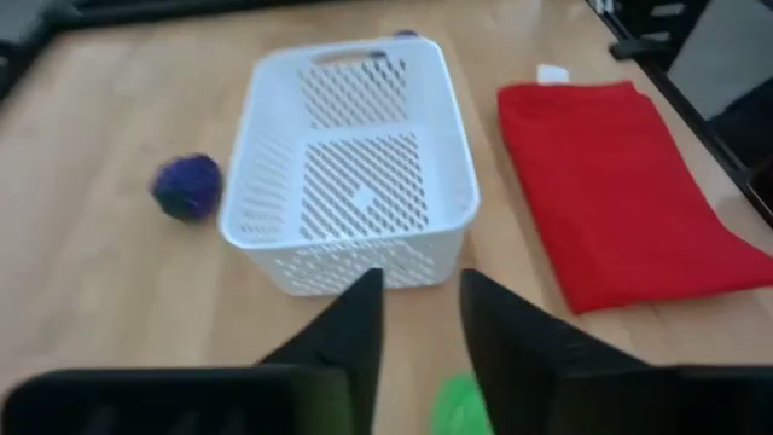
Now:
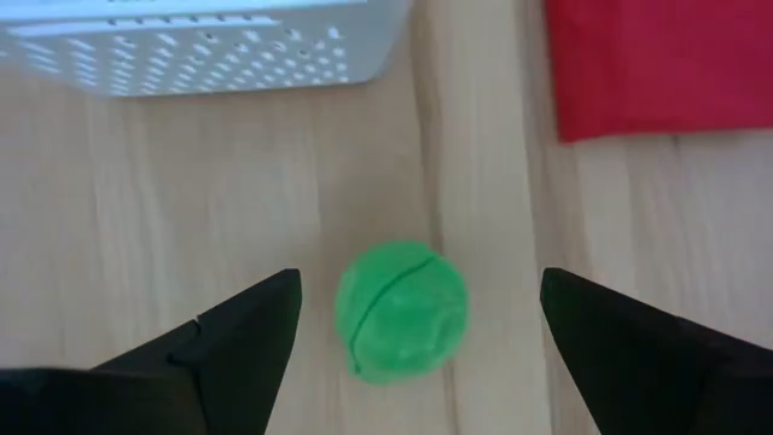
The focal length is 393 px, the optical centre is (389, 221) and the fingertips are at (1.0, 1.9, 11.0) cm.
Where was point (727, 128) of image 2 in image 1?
[680, 297]
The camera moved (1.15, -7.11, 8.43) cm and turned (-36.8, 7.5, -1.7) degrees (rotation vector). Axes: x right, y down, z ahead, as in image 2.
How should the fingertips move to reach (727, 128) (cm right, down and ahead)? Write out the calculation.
Match in image 1: (680, 297)
Lens distortion: small
Corrected for the turn = (680, 297) rotated by (36.8, -7.5, 1.7) degrees = (627, 44)
Disparity in x = 627 − 727 = -100 px
Pixels from centre = 627 − 389 = 238 px
Depth = (focal length × move right − pixels from centre × move ahead) ÷ disparity = (393 × 1.15 − 238 × 8.43) ÷ (-100) = (451.95 − 2006.34) ÷ (-100) = -1554.39 ÷ (-100) = 15.5 cm
Right of the camera ≈ 13.5 cm
Down from the camera ≈ -3.7 cm
From the fingertips = (right, down, depth) − fingertips = (13.5, -3.7, 15.5) − (1.0, 1.9, 11.0) = (12.5, -5.6, 4.5) cm
Between the fingers? no
